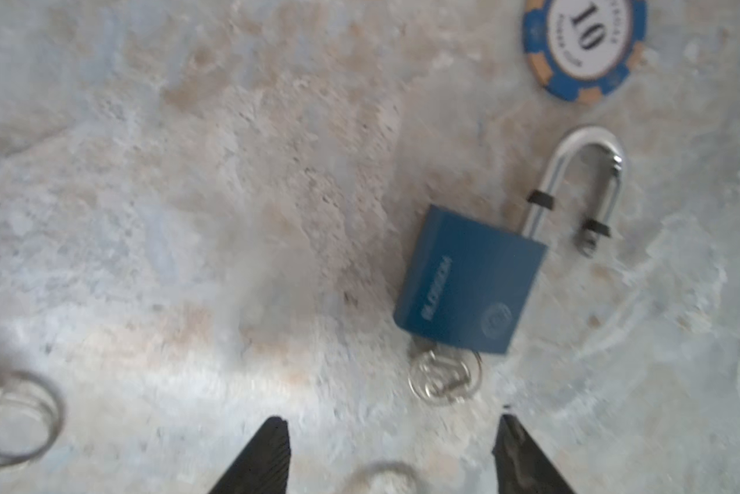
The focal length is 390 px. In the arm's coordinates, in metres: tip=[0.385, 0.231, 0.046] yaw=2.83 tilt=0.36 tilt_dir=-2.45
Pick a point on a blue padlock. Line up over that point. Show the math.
Blue padlock: at (473, 265)
Going straight down, the gripper lands at: (358, 369)
Offset right in the image ≈ 0.031 m
Offset up in the image ≈ 0.034 m
Image right, in the arm's axes = (cos(yaw), sin(yaw)) = (cos(2.83), sin(2.83)) = (-0.952, 0.307)
Image up, in the arm's axes = (-sin(yaw), cos(yaw)) = (-0.307, -0.952)
Move = offset right * image right + offset up * image up = 0.031 * (-0.952, 0.307) + 0.034 * (-0.307, -0.952) = (-0.040, -0.023) m
New position = tip + move = (0.385, 0.231) + (-0.040, -0.023) = (0.345, 0.208) m
Length of the move = sqrt((-0.040)^2 + (-0.023)^2) = 0.046 m
Lined up already (within 0.02 m)? 0.046 >= 0.02, so no
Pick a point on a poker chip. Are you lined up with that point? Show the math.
Poker chip: at (586, 3)
Going straight down, the gripper lands at: (358, 369)
Offset right in the image ≈ 0.067 m
Offset up in the image ≈ 0.104 m
Image right, in the arm's axes = (cos(yaw), sin(yaw)) = (cos(2.83), sin(2.83)) = (-0.952, 0.307)
Image up, in the arm's axes = (-sin(yaw), cos(yaw)) = (-0.307, -0.952)
Move = offset right * image right + offset up * image up = 0.067 * (-0.952, 0.307) + 0.104 * (-0.307, -0.952) = (-0.096, -0.078) m
New position = tip + move = (0.385, 0.231) + (-0.096, -0.078) = (0.289, 0.153) m
Length of the move = sqrt((-0.096)^2 + (-0.078)^2) = 0.124 m
Lined up (within 0.02 m)? 0.124 >= 0.02, so no
